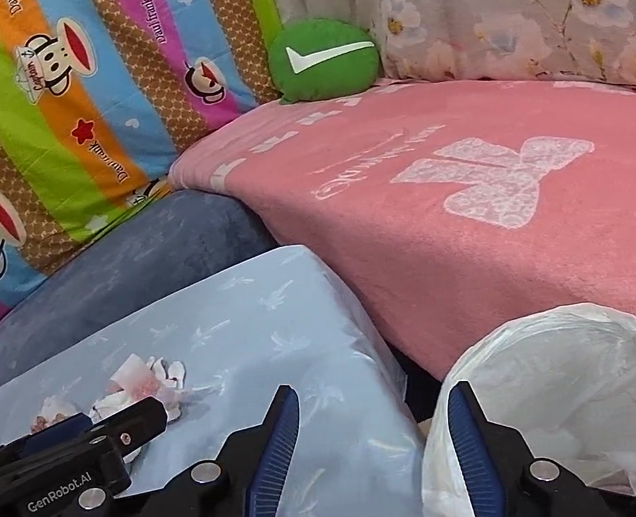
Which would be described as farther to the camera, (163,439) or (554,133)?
(554,133)

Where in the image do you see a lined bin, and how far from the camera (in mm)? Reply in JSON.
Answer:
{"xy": [627, 383], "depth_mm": 270}

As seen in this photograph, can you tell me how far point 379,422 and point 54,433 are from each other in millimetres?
237

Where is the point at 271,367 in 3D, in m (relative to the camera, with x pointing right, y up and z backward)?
(-0.047, -0.105, -0.379)

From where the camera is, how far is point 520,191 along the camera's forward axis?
0.416 metres

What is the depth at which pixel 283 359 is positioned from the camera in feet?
1.258

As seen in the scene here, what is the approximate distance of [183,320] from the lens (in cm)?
50.2

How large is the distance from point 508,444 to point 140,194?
116.1cm

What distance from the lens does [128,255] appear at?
32.47 inches

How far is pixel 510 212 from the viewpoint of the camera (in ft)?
1.271

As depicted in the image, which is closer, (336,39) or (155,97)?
(155,97)

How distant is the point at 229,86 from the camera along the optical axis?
3.692ft

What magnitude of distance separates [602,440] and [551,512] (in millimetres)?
393

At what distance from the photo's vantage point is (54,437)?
0.181m

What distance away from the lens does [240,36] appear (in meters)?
1.101

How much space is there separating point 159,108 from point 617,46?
3.748 feet

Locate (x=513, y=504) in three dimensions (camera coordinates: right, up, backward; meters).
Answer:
(0.039, -0.050, -0.063)

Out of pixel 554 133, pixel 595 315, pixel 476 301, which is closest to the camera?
pixel 595 315
